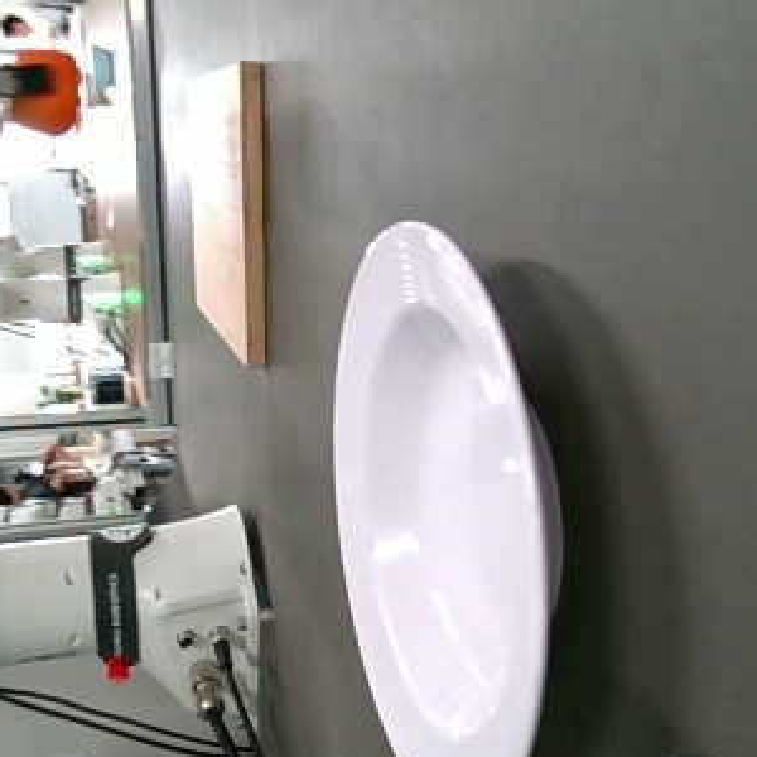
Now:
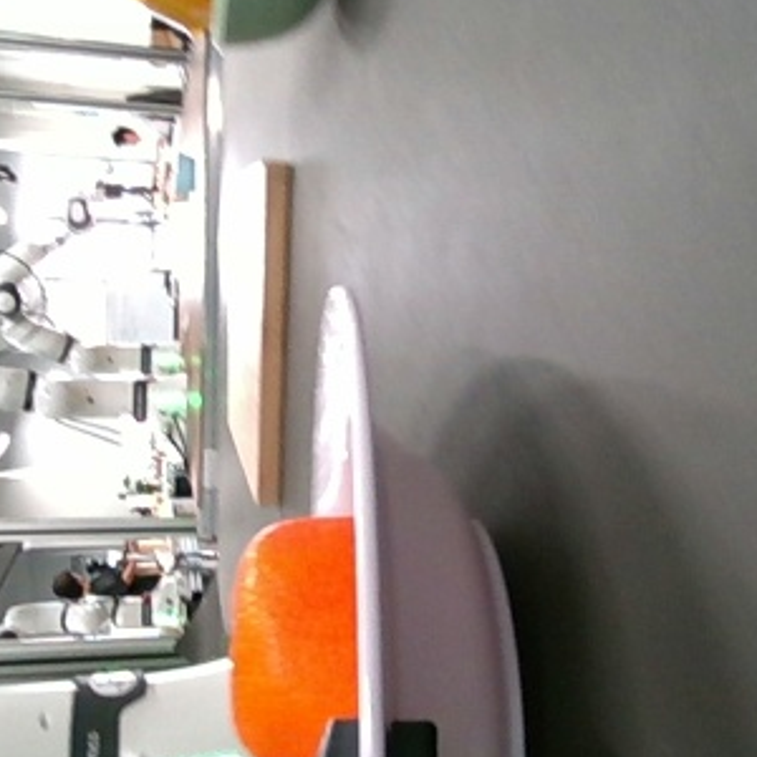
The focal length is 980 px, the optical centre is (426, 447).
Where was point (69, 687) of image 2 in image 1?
[84, 540]
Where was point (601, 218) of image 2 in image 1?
[567, 111]
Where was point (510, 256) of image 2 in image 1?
[500, 138]
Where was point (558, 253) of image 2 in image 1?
[537, 135]
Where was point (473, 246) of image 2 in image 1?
[467, 132]
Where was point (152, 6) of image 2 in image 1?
out of view
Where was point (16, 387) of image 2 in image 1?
out of view
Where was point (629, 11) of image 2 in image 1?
out of view
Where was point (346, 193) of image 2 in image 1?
[336, 91]
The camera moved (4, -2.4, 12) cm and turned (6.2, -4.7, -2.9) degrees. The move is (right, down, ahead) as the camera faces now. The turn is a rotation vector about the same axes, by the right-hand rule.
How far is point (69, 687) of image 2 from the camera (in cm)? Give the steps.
Same point in image 1: (84, 540)
Lens distortion: small
With the camera's turn undone = (84, 540) rotated by (-6.2, 4.7, 2.9) degrees = (161, 629)
Parallax in x = 161 - 69 = 92 px
Pixels from centre = 161 - 426 = -265 px
Depth = (focal length · move right - pixels from centre · move ahead) / parallax = (980 · 4 - (-265) · 12) / 92 = (3920 - (-3180)) / 92 = 7100 / 92 = 77.2 cm
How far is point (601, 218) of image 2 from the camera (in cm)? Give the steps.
Same point in image 1: (567, 111)
Lens distortion: small
With the camera's turn undone = (567, 111) rotated by (-6.2, 4.7, 2.9) degrees = (659, 231)
Parallax in x = 659 - 601 = 58 px
Pixels from centre = 659 - 426 = 233 px
Depth = (focal length · move right - pixels from centre · move ahead) / parallax = (980 · 4 - 233 · 12) / 58 = (3920 - 2796) / 58 = 1124 / 58 = 19.4 cm
